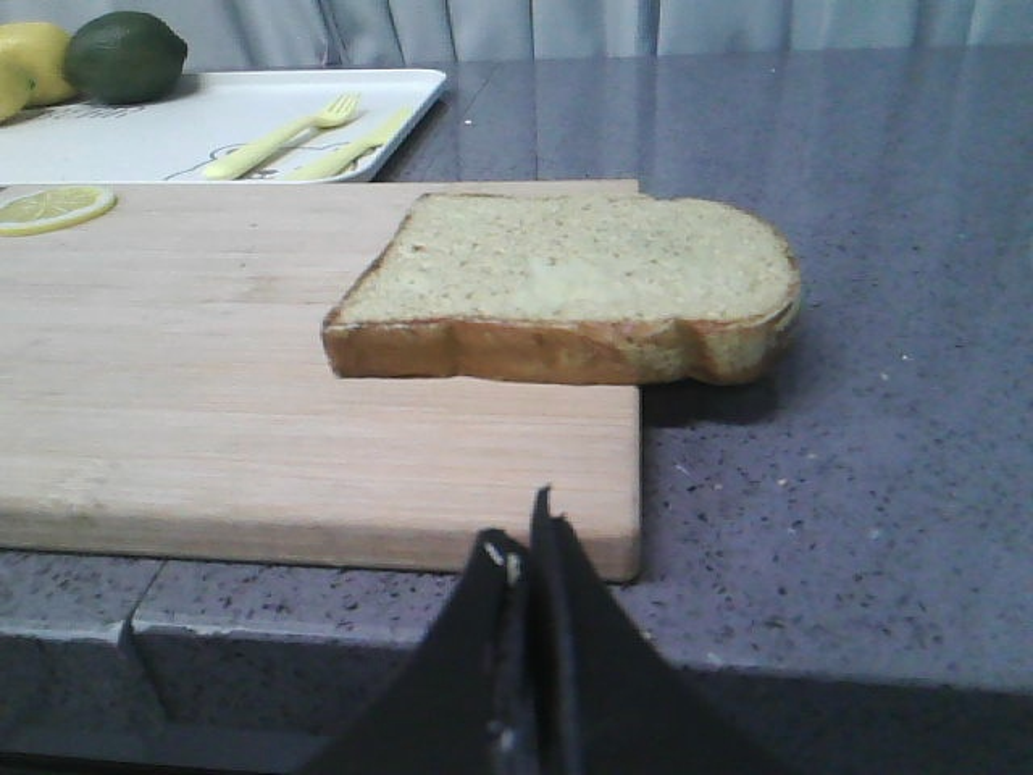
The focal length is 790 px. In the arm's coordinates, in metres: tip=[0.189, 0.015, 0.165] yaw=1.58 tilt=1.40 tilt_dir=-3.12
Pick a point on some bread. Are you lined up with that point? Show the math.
Bread: at (575, 289)
Going straight down, the gripper lands: below the image
Offset right in the image ~ 0.015 m
Offset up in the image ~ 0.145 m
Image right, in the arm's axes = (cos(yaw), sin(yaw)) = (cos(1.58), sin(1.58)) = (-0.009, 1.000)
Image up, in the arm's axes = (-sin(yaw), cos(yaw)) = (-1.000, -0.009)
Move = offset right * image right + offset up * image up = 0.015 * (-0.009, 1.000) + 0.145 * (-1.000, -0.009) = (-0.145, 0.014) m
Target = tip + move = (0.189, 0.015) + (-0.145, 0.014) = (0.044, 0.029) m
Distance to move = sqrt((-0.145)**2 + 0.014**2) = 0.146 m
Lined up (within 0.02 m)? 0.146 >= 0.02, so no
